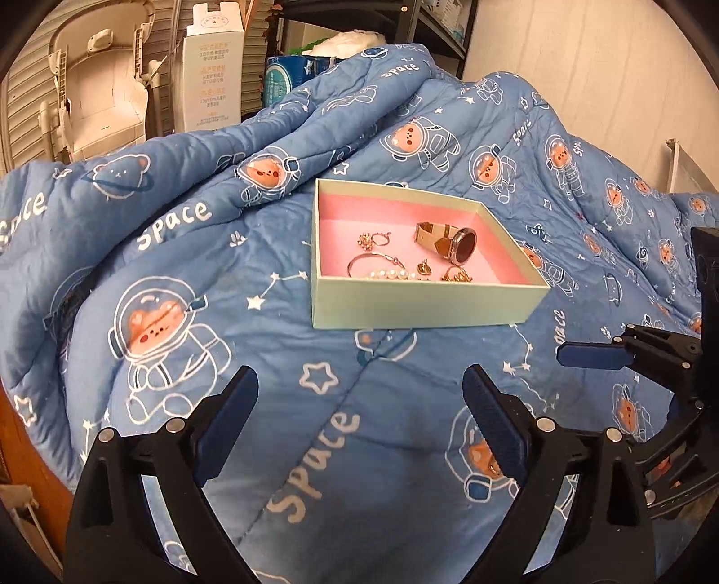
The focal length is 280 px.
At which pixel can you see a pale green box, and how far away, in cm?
(423, 306), 18.8 cm

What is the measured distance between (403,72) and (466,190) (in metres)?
0.220

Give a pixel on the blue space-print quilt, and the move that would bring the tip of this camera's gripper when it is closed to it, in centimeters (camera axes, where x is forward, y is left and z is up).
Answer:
(225, 252), offset (8.5, 11.4, 6.7)

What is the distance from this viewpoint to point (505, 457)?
0.217 feet

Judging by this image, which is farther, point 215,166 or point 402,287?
point 215,166

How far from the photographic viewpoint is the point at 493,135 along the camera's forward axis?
349mm

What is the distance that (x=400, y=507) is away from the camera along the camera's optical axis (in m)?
0.109

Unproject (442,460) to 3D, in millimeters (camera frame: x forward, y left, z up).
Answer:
(133, -49, -99)

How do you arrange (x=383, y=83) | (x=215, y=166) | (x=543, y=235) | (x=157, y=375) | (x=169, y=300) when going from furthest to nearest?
(x=543, y=235) > (x=383, y=83) > (x=215, y=166) > (x=169, y=300) > (x=157, y=375)

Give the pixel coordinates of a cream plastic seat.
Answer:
(104, 90)

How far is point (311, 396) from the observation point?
0.150 metres

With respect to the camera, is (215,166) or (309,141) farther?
(309,141)

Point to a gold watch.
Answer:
[450,241]

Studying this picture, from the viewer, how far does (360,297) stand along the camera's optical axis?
0.174m

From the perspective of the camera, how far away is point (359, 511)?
0.105 metres

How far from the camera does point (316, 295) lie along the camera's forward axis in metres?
0.168

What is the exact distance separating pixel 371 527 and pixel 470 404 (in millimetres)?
80

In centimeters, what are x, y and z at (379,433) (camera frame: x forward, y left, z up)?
(14.2, -1.2, -8.1)

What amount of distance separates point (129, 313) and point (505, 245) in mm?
339

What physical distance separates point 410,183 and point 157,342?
1.169 ft

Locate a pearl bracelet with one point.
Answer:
[387, 272]

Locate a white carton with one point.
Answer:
(211, 72)

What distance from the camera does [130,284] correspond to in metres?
0.147
